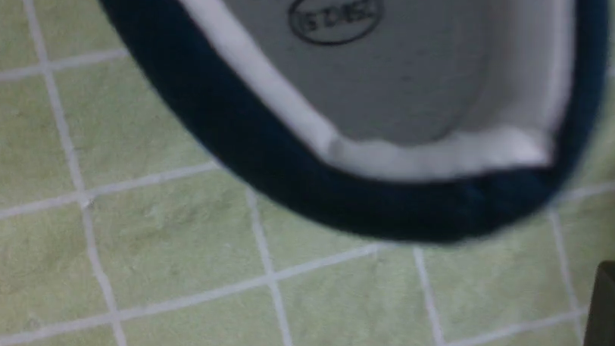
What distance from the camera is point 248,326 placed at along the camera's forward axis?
0.718 ft

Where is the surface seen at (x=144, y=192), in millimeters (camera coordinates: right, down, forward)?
(-49, 6, 212)

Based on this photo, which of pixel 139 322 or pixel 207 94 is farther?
pixel 139 322

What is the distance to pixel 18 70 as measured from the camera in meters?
0.21

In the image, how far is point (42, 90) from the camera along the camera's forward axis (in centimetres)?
20.7

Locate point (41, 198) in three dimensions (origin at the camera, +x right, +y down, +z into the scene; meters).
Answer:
(-0.078, 0.007, 0.211)

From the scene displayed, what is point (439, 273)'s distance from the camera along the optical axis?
8.68 inches

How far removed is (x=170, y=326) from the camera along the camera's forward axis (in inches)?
8.57

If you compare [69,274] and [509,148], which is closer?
[509,148]

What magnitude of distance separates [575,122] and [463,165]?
15 millimetres

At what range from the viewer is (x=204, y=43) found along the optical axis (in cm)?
6.8

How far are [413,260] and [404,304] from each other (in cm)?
1.5

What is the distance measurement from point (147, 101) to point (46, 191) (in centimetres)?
3.9

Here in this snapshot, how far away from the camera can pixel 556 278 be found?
22.3 cm

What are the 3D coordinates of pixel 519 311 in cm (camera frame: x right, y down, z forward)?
(7.0, 4.6, 22.4)

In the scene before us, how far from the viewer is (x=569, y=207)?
0.22 metres

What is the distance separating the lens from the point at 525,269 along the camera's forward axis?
0.22 meters

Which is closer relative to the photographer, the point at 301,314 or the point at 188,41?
the point at 188,41

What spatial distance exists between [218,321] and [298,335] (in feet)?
0.08

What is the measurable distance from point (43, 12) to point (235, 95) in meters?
0.16

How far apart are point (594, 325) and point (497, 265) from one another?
112mm
